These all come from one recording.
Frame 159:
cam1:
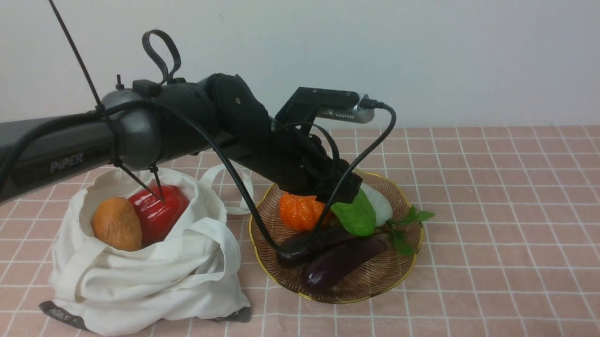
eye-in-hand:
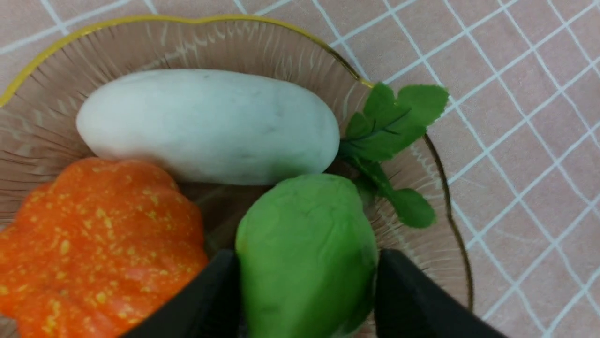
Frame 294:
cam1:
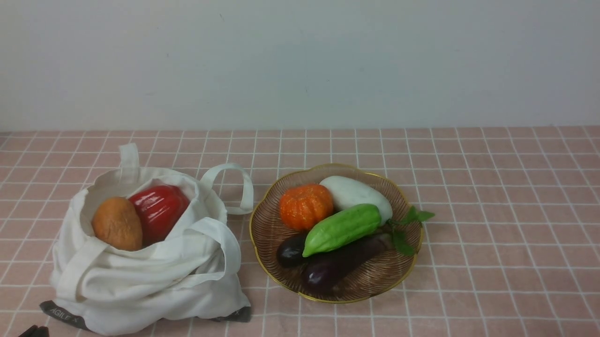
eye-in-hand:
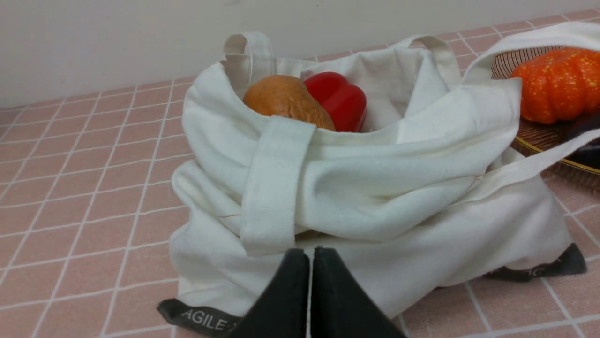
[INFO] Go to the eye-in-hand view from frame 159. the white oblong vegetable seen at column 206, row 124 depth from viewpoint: 181 millimeters
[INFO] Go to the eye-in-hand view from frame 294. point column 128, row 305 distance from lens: 292 millimeters
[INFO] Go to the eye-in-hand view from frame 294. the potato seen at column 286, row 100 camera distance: 252 millimeters
